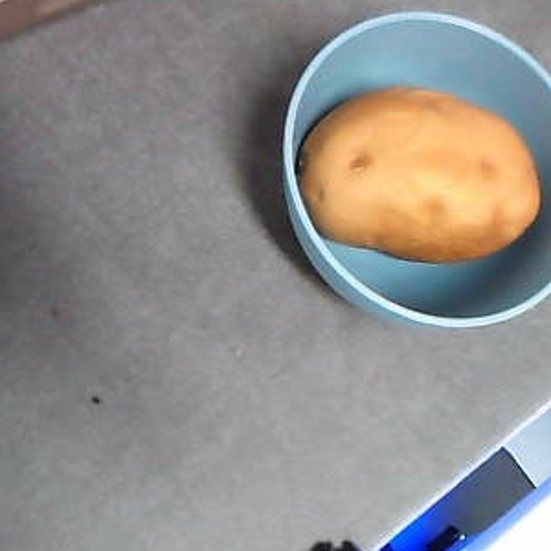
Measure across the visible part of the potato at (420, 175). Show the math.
True size ≈ 6.1 cm
Endpoints: (407, 258), (434, 91)
Apparent size = √((434 - 407)² + (258 - 91)²) = 169 px
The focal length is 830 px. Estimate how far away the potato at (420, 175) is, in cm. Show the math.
Distance = focal length · true size / apparent size = 830 · 6.1 / 169 = 30.0 cm
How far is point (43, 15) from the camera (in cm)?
32.9
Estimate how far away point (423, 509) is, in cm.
33.8
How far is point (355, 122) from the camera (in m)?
0.301
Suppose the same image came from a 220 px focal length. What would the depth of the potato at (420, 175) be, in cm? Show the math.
Distance = focal length · true size / apparent size = 220 · 6.1 / 169 = 7.9 cm
